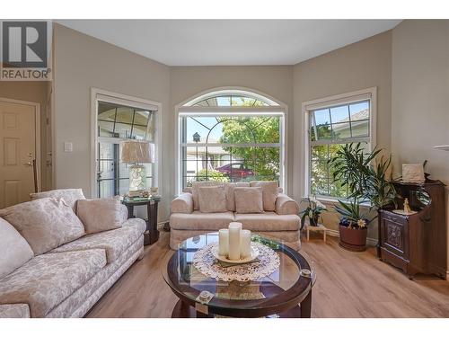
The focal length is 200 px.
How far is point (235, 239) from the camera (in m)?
1.417
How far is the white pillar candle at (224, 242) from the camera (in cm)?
145.9
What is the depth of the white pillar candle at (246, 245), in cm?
143.3
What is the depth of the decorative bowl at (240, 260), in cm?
142.8
